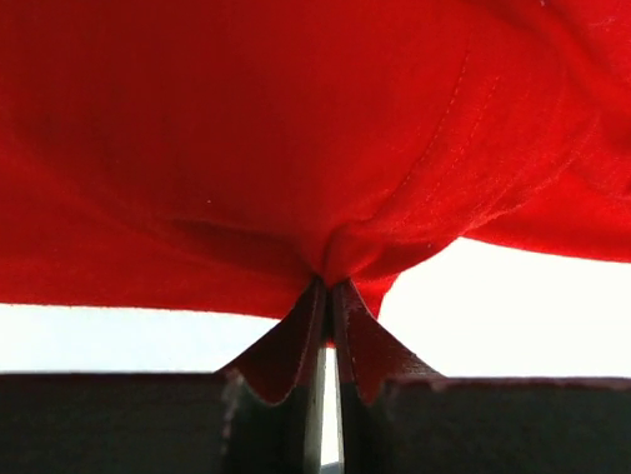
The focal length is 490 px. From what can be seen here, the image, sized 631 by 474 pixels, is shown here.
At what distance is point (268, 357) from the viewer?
86mm

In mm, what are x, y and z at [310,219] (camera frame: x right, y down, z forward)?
(-1, -5, 128)

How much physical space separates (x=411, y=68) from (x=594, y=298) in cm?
11.2

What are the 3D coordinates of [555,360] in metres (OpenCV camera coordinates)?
(0.095, 0.049, 0.190)

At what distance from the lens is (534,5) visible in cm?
10.5

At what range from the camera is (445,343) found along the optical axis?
174 millimetres

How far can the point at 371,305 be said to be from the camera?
6.06 inches

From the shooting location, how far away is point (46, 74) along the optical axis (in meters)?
0.10

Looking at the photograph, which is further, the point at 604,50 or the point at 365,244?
the point at 365,244

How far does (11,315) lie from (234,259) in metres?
0.07

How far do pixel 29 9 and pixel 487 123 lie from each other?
10.2 centimetres

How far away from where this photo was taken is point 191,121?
111 mm

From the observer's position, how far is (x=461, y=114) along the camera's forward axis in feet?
0.39

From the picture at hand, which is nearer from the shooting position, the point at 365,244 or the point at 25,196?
the point at 25,196

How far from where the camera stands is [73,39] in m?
0.10

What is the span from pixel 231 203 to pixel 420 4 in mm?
63

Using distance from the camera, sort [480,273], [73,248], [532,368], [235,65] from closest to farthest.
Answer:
[235,65], [73,248], [480,273], [532,368]

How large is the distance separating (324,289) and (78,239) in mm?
64

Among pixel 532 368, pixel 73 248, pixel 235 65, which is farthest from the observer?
pixel 532 368

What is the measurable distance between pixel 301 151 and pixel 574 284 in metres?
0.11

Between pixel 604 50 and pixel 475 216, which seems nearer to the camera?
pixel 604 50

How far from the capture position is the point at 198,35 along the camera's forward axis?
10.0 centimetres

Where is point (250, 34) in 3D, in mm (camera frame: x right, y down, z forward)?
(-13, -41, 100)
